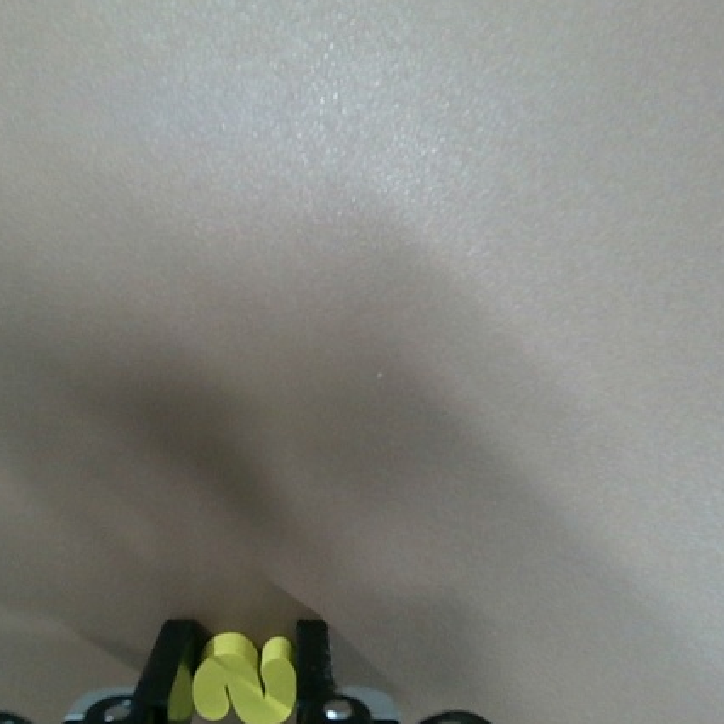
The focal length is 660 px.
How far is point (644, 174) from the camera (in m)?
0.127
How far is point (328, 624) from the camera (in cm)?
15.4
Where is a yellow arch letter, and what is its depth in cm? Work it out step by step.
Pixel: (247, 678)
Edges: (241, 720), (248, 639)
Apparent size = √((248 − 241)² + (720 − 639)²) = 81 px
True size ≈ 1.8 cm
Depth = focal length × true size / apparent size = 660 × 1.8 / 81 = 14.7 cm
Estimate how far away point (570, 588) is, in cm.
15.1
